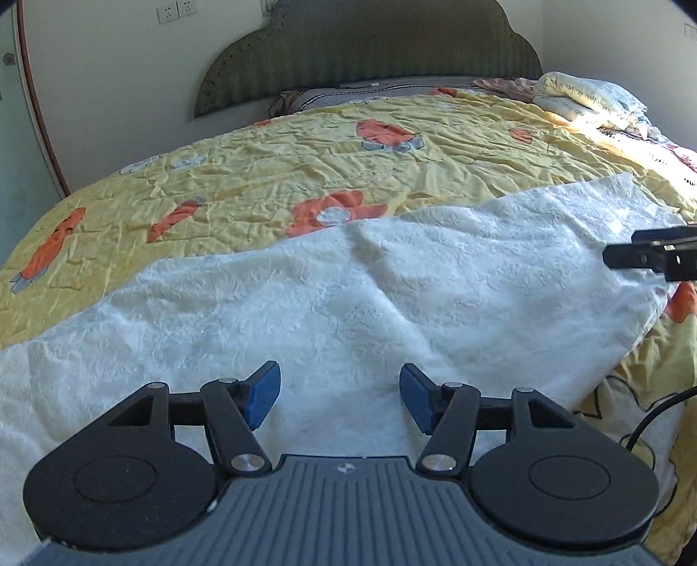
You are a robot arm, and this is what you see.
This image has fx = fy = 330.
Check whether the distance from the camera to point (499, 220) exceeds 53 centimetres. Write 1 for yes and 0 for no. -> 0
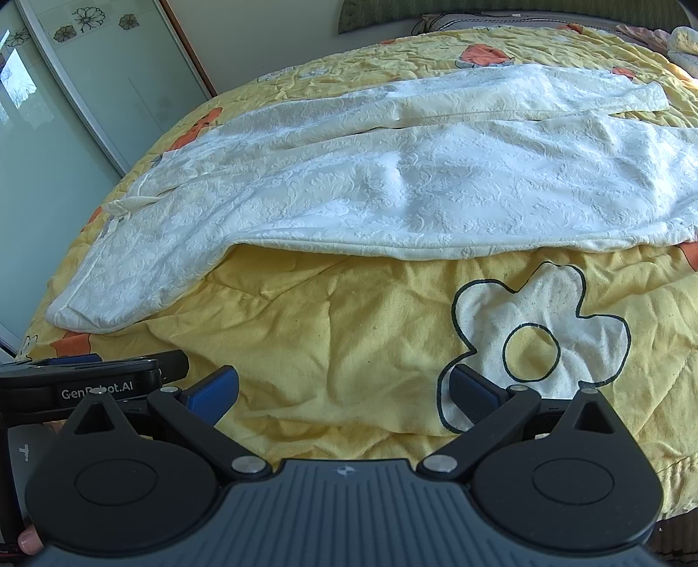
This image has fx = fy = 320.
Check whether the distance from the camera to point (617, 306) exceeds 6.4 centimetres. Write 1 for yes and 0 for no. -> 1
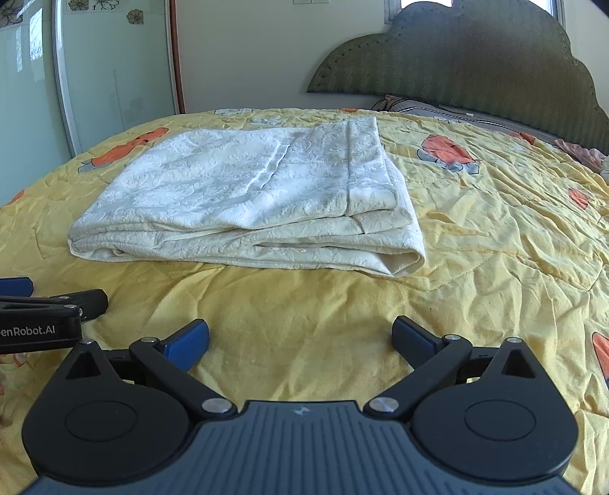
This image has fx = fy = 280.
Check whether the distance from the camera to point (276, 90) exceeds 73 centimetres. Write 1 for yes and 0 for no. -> 1
